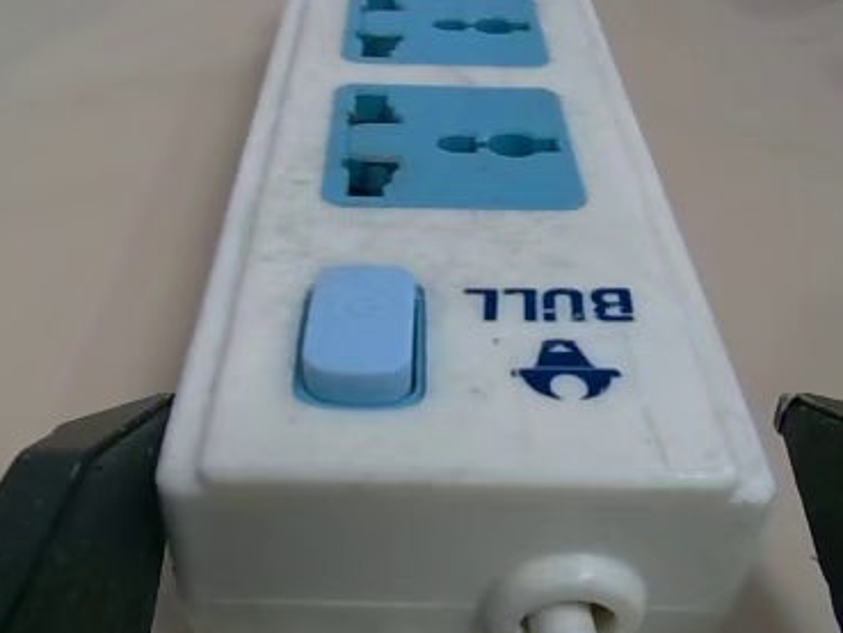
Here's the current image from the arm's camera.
Which would use up more space in a suitcase: the blue switch or the power strip?
=> the power strip
In a largest-first ranking, would it be wrong to place the blue switch ahead of the power strip?
=> yes
